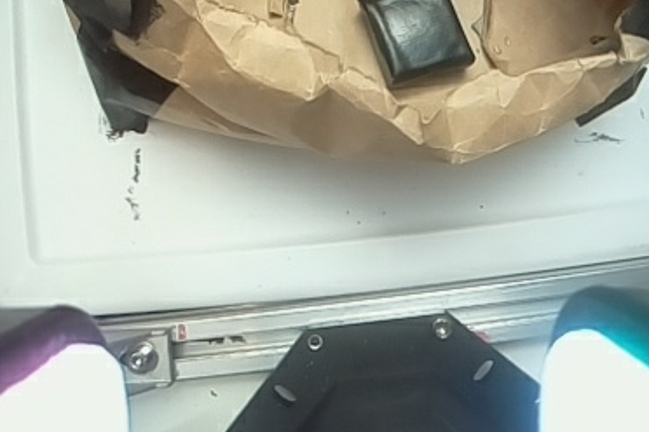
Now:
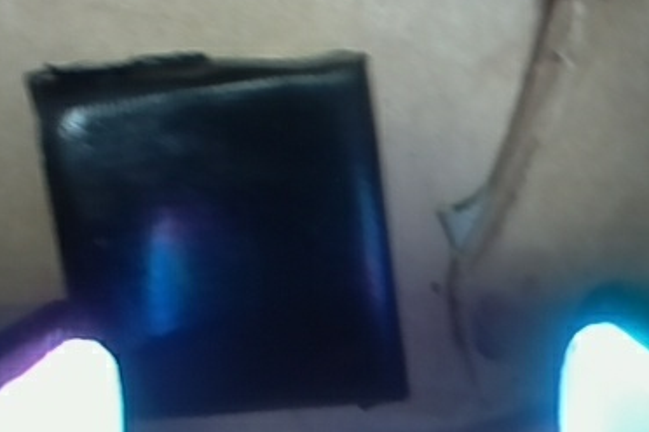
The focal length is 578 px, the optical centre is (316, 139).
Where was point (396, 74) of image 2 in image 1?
out of view
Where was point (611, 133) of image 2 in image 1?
out of view
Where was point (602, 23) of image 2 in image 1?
out of view
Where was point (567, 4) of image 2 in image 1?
out of view
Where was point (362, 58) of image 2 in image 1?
out of view
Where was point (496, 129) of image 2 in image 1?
out of view
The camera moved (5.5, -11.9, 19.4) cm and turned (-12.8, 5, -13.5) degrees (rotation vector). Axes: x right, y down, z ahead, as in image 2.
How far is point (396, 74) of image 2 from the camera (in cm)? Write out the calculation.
In image 1: out of view, so can't triangulate
Estimated depth ≈ 8.9 cm
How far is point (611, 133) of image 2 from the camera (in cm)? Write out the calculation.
In image 1: out of view, so can't triangulate
Estimated depth ≈ 9.0 cm
